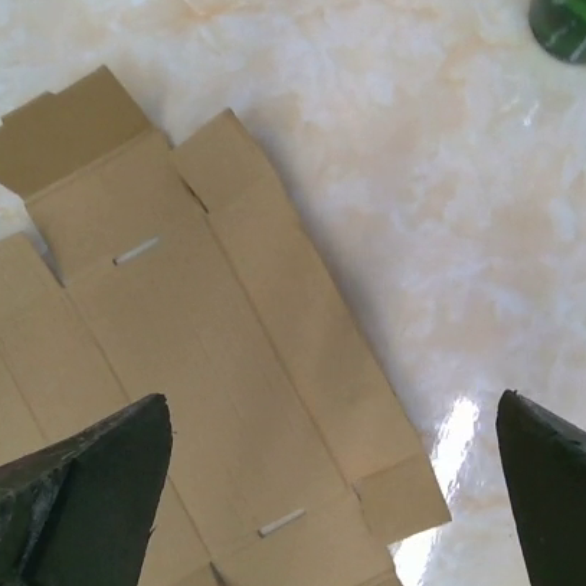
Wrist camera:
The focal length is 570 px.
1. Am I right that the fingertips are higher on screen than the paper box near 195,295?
no
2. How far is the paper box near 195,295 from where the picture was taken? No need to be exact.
0.32 meters
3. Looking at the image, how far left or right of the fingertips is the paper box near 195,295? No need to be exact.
left 0.08 meters
